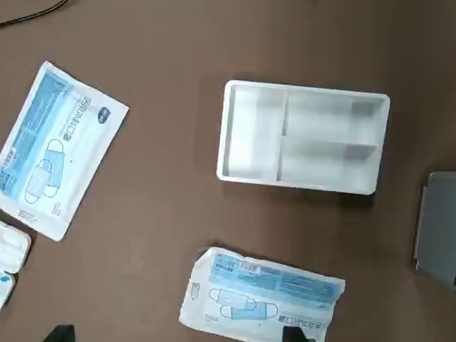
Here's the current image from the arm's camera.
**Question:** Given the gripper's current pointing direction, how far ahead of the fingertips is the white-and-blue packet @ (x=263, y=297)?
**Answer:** 39.6 cm.

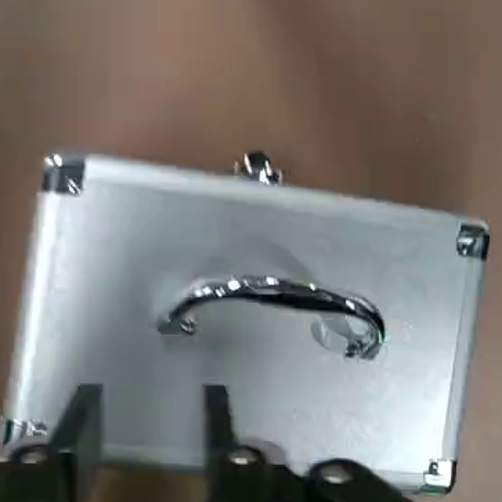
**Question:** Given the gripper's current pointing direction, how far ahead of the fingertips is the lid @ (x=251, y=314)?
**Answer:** 12.2 cm.

